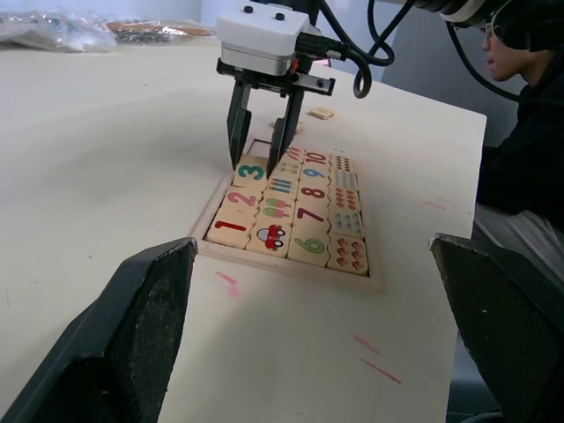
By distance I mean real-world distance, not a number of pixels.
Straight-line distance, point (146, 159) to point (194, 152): 4.5 cm.
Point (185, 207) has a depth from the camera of 25.3 cm.
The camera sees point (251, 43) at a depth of 20.0 cm.
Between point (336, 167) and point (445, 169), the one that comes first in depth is point (336, 167).
